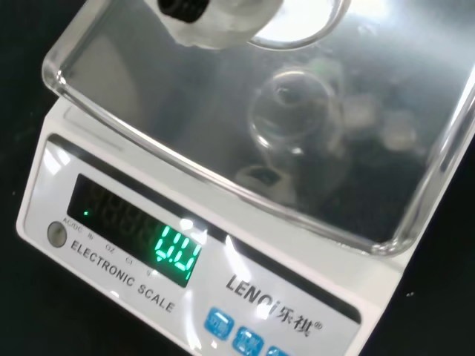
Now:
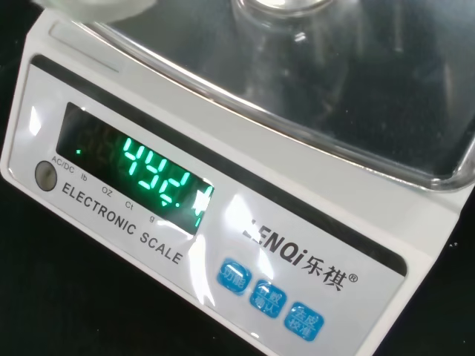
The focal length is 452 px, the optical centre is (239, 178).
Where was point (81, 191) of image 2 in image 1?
[87, 248]
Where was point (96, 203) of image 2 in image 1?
[100, 259]
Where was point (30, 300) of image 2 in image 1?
[39, 344]
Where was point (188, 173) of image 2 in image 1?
[180, 234]
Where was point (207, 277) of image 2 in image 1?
[195, 324]
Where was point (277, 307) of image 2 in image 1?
[256, 350]
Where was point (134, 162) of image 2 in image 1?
[134, 223]
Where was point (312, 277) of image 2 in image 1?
[285, 324]
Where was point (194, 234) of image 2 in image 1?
[185, 286]
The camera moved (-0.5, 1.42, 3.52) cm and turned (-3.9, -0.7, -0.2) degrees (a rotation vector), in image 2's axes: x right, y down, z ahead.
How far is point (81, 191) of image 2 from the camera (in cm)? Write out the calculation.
Match in image 1: (87, 248)
Lens distortion: small
Corrected for the turn = (87, 248) rotated by (3.9, 0.7, 0.2) degrees = (94, 216)
Shift in y = 216 - 191 = 25 px
Pixels from centre = 216 - 178 = 38 px
Depth = (focal length * move down - pixels from centre * move ahead) / shift = (452 * 1.42 - 38 * 3.52) / 25 = (641.84 - 133.76) / 25 = 508.08 / 25 = 20.3 cm
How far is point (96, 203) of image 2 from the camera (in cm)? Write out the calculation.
Match in image 1: (100, 259)
Lens distortion: small
Corrected for the turn = (100, 259) rotated by (3.9, 0.7, 0.2) degrees = (107, 227)
Shift in y = 227 - 203 = 24 px
Pixels from centre = 227 - 178 = 49 px
Depth = (focal length * move down - pixels from centre * move ahead) / shift = (452 * 1.42 - 49 * 3.52) / 24 = (641.84 - 172.48) / 24 = 469.36 / 24 = 19.6 cm
